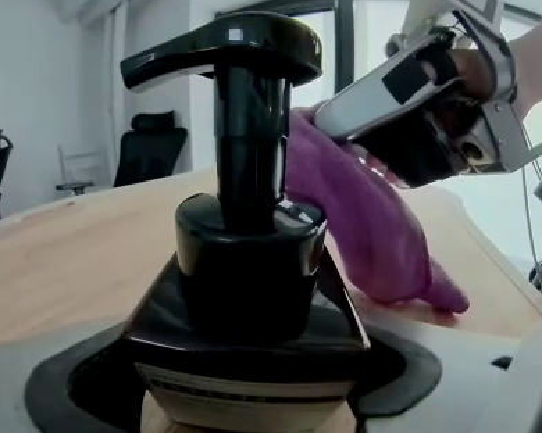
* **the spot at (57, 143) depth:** 1.144 metres
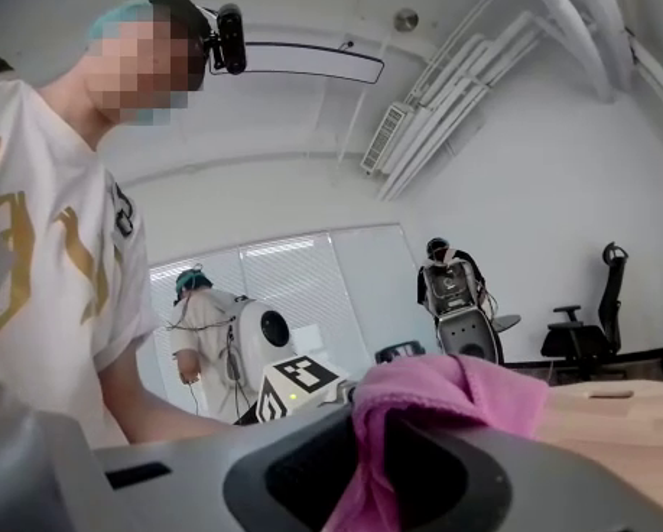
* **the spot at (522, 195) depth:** 1.543 metres
